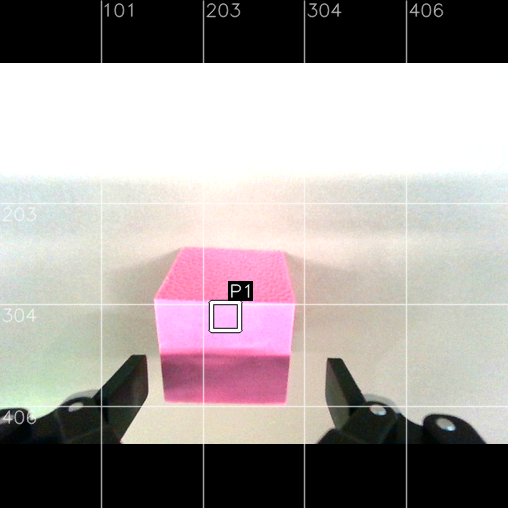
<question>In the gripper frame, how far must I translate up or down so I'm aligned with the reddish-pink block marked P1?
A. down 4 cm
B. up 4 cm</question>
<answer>B</answer>
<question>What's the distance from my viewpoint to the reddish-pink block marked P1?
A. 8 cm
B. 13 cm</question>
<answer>B</answer>
